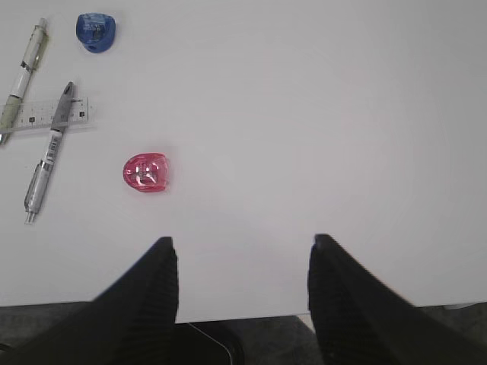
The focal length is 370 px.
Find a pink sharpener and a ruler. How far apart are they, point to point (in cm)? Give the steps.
Pink sharpener: pixel (144, 173), depth ≈ 36.0 cm
Ruler: pixel (34, 114), depth ≈ 38.1 cm
Offset in the image plane ≈ 13.1 cm
Depth offset = 38.1 - 36.0 = 2.1 cm
Total distance = √(offset in the image plane² + depth offset²) = √(13.1² + 2.1²) = 13.3 cm
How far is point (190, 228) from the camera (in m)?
0.364
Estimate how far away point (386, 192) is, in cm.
37.0
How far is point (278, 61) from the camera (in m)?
0.403
